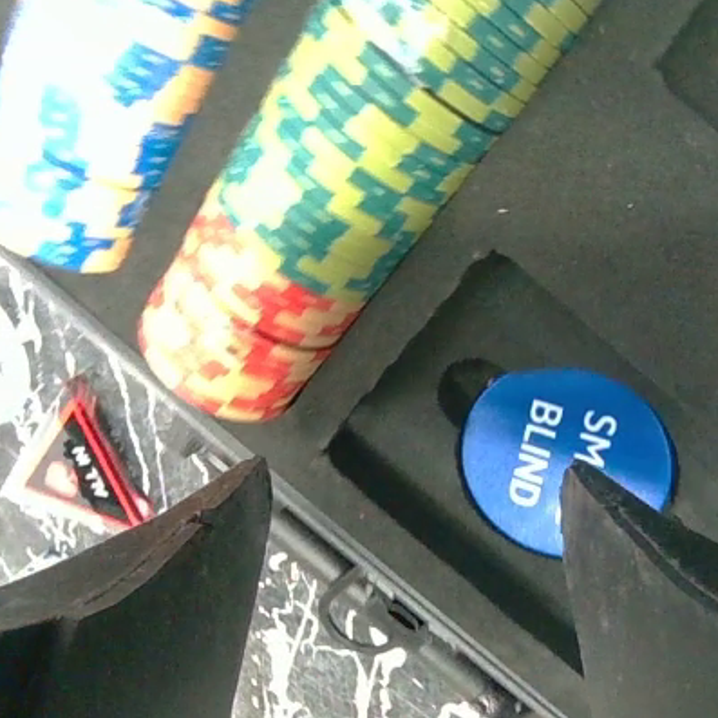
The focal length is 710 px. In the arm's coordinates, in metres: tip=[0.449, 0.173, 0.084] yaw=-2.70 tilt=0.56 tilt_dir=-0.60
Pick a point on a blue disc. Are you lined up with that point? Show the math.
Blue disc: pixel (545, 420)
Going straight down, the gripper lands at: (441, 430)
Gap right in the image ~ 0.024 m
Gap up in the image ~ 0.005 m
Image right, in the arm's axes = (cos(yaw), sin(yaw)) = (cos(-2.70), sin(-2.70)) = (-0.904, -0.427)
Image up, in the arm's axes = (-sin(yaw), cos(yaw)) = (0.427, -0.904)
Move = gap right * image right + gap up * image up = 0.024 * (-0.904, -0.427) + 0.005 * (0.427, -0.904) = (-0.020, -0.015) m
Goal = tip + move = (0.449, 0.173) + (-0.020, -0.015) = (0.429, 0.158) m
Length of the move = sqrt((-0.020)**2 + (-0.015)**2) = 0.025 m
Lined up (within 0.02 m)? 0.025 >= 0.02, so no
